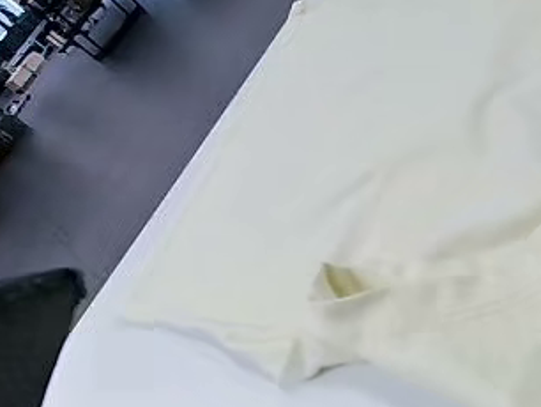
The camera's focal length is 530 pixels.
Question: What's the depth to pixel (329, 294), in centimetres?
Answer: I'd estimate 29.2 centimetres.

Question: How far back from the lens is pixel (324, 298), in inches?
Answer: The camera is 11.5 inches from pixel (324, 298).

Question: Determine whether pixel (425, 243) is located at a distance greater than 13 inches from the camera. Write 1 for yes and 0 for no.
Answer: 0

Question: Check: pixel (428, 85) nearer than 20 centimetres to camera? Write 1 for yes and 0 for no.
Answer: 0

